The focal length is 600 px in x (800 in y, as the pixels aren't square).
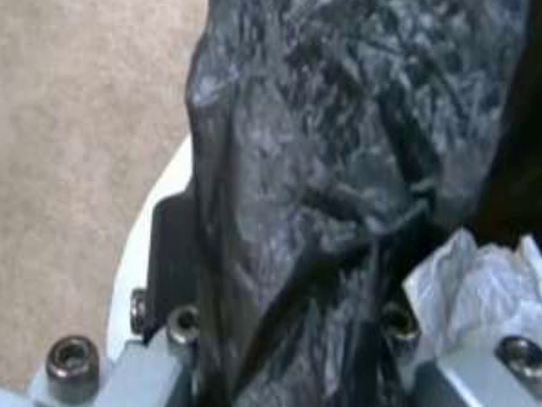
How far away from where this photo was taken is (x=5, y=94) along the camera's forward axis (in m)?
0.613

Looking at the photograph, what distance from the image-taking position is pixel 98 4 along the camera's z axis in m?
0.724

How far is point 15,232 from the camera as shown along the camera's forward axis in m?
0.542

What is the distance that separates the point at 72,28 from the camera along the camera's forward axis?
0.690 metres

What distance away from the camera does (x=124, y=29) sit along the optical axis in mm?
718

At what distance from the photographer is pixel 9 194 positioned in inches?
22.03

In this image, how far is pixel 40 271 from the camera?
1.747 feet

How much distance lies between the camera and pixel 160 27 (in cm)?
74.0

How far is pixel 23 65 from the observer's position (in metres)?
0.640
